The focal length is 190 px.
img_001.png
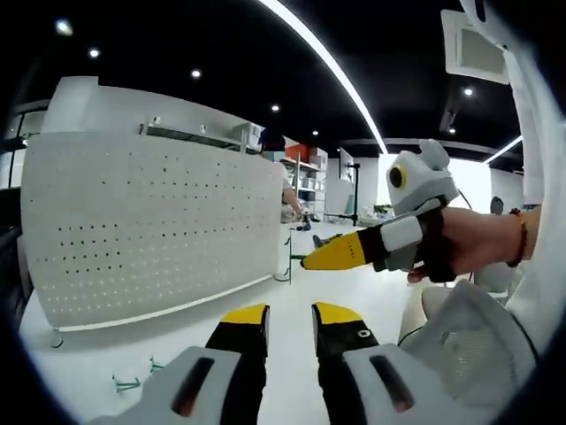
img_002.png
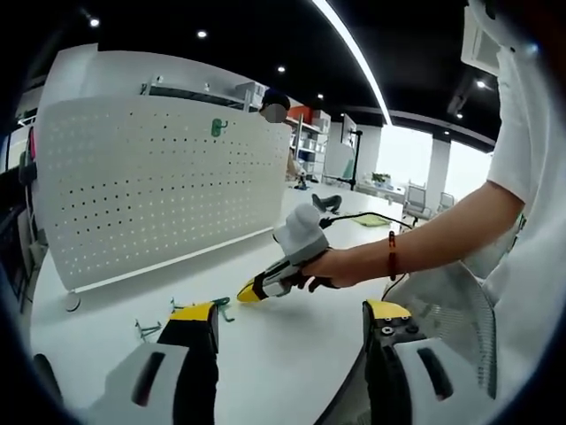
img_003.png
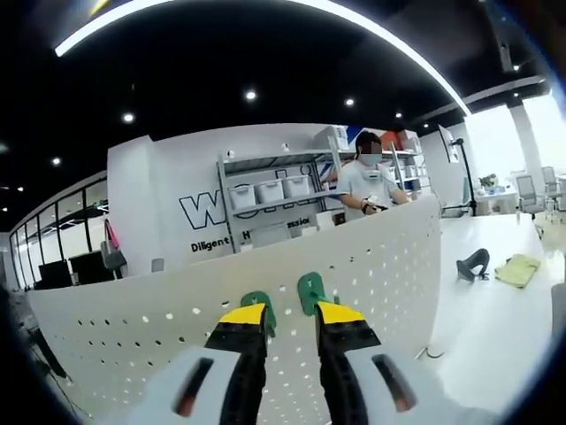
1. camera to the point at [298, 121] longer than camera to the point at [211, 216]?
Yes
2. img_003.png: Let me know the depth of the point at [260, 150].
About 2.672 meters
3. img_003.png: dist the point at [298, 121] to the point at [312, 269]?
About 3.463 meters
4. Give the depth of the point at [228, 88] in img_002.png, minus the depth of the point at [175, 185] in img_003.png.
0.480 meters
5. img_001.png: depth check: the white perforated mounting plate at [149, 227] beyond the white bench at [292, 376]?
Yes
